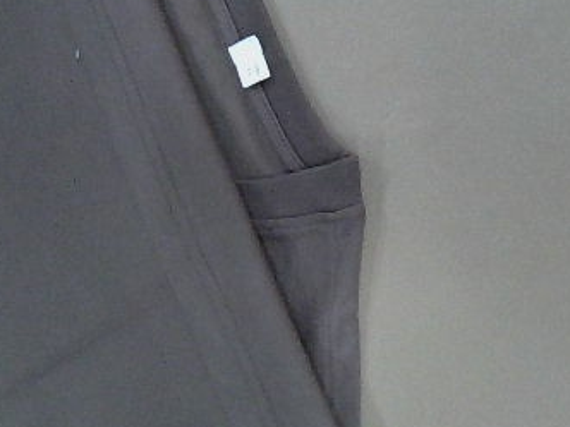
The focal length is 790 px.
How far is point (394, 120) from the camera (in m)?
0.303
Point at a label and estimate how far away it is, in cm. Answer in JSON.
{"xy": [246, 54], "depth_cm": 32.0}
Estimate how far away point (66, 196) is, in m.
0.349
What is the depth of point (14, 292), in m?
0.358
